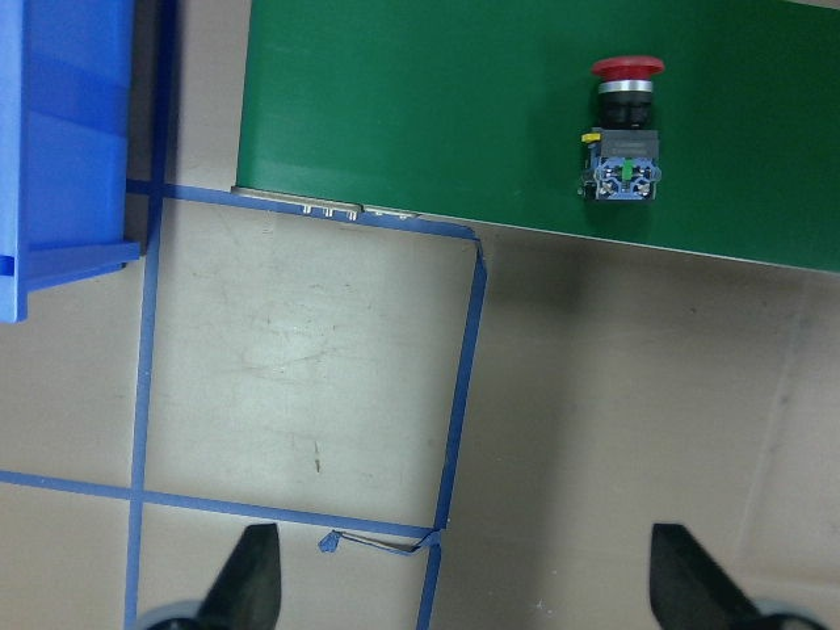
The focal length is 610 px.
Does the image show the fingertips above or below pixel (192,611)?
above
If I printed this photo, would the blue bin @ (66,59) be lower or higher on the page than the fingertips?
higher
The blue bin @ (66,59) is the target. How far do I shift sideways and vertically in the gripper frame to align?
left: 21.5 centimeters / up: 18.1 centimeters
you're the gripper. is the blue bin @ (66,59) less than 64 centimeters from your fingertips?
yes
